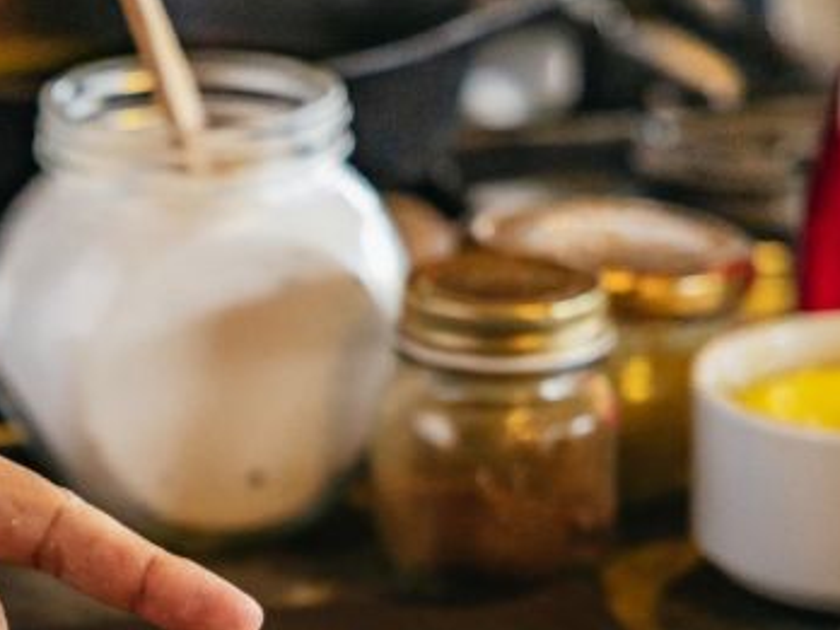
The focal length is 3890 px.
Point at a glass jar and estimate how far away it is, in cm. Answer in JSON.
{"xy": [194, 300], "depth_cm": 105.6}
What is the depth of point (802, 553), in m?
1.013
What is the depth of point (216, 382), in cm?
106.6
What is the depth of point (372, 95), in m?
1.125
